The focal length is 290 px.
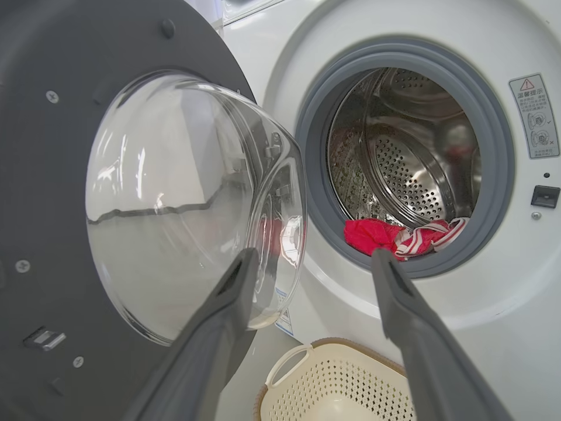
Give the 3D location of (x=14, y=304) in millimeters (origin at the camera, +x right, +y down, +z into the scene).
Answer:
(-152, 54, 166)

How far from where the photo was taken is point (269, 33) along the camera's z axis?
1.540 feet

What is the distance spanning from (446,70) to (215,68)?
0.27 metres

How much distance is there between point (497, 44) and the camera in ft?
0.90

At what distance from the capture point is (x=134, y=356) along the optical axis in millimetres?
235

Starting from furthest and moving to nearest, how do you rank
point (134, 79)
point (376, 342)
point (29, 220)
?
1. point (376, 342)
2. point (134, 79)
3. point (29, 220)

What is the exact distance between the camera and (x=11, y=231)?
0.555 feet

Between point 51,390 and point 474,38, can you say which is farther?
point 474,38

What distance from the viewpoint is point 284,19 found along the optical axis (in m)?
0.44

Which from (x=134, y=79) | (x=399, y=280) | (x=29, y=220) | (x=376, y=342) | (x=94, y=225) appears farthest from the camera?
(x=376, y=342)

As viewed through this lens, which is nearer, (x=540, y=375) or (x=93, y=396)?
(x=93, y=396)

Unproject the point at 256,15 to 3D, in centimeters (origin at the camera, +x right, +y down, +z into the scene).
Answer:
(-3.7, -30.7, 47.7)

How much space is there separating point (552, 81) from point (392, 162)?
55.8cm

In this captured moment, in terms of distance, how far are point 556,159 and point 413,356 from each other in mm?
324

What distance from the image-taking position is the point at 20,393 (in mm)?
165

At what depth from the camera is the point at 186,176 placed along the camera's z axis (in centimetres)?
26.8

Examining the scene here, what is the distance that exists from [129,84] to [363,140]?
0.70 meters

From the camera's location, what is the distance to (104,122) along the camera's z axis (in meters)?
0.23

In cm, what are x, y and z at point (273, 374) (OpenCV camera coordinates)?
(-1.4, 28.8, 48.3)

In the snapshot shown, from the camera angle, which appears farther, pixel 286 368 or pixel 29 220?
pixel 286 368

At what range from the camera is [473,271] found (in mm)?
355

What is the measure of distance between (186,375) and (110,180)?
0.670ft

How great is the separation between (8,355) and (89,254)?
72 mm
